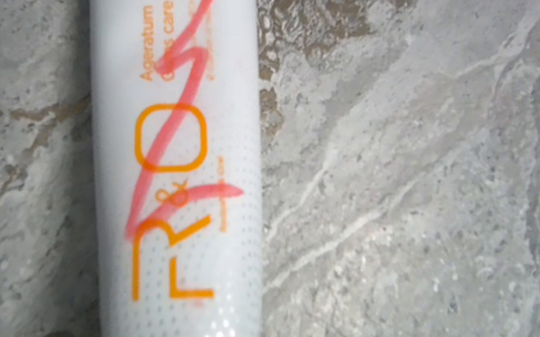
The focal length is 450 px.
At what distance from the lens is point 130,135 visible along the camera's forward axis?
8.9 centimetres

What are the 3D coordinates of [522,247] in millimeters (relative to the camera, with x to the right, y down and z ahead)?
(68, 20, 140)

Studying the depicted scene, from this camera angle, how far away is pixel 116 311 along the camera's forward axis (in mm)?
84

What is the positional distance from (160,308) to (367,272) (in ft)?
0.20

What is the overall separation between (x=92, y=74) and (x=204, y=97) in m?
0.03

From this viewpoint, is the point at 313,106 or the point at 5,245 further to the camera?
the point at 313,106

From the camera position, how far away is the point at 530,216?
5.59 inches

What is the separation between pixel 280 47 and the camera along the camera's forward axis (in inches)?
4.93

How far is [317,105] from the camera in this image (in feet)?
0.41

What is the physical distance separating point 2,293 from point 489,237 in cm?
12.7

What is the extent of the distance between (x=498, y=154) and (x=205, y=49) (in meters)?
0.09

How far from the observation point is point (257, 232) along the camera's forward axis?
3.78 inches

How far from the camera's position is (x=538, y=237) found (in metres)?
0.14

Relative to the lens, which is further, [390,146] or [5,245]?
[390,146]

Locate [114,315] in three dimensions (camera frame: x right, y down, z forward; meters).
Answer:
(-0.031, 0.027, 0.084)

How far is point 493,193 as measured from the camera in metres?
0.14

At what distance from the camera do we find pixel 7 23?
0.10 m

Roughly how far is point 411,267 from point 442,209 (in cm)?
1.8

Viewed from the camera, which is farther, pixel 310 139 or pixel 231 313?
pixel 310 139

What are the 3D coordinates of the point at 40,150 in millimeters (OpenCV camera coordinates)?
(-56, -4, 101)
